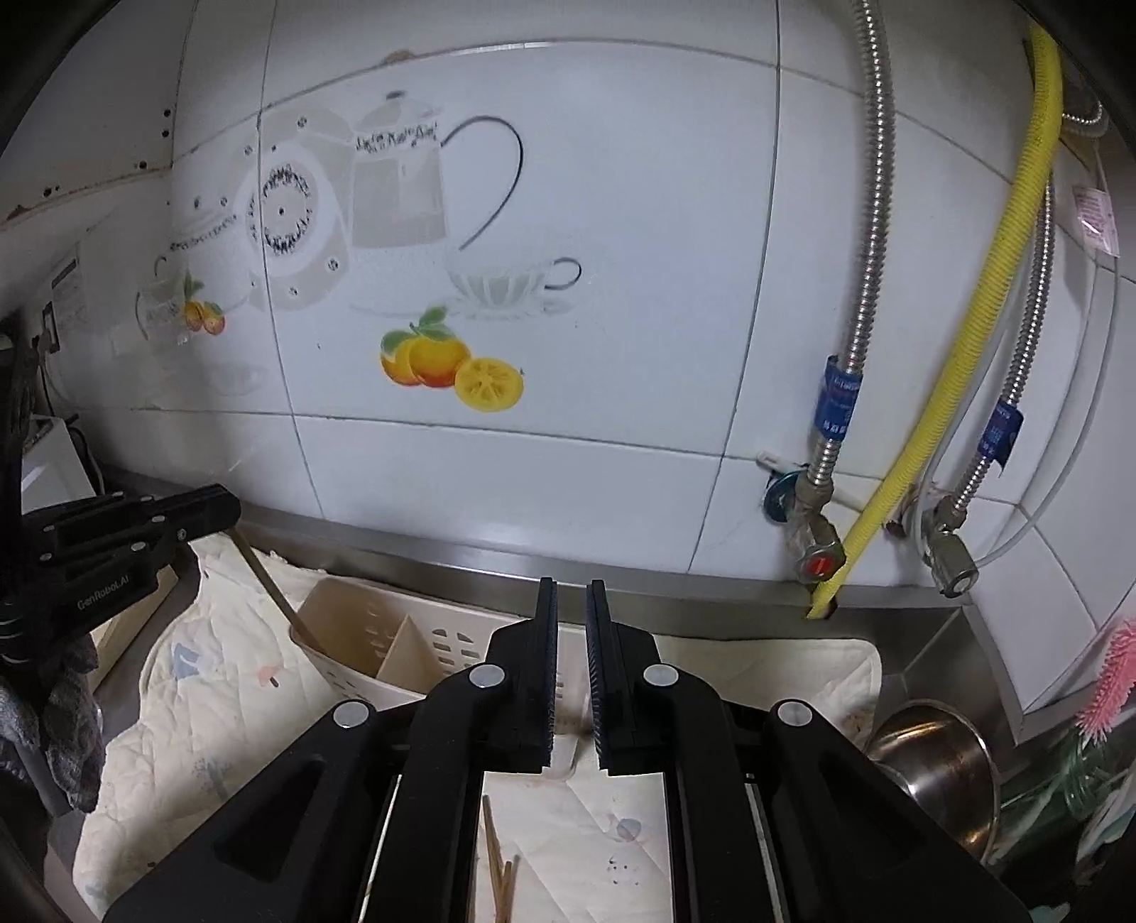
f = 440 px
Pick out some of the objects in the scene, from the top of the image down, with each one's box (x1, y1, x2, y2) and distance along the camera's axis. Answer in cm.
1. metal valve: [787, 510, 846, 584]; 21.8 cm
2. beige plastic utensil holder: [290, 578, 590, 734]; 30.5 cm

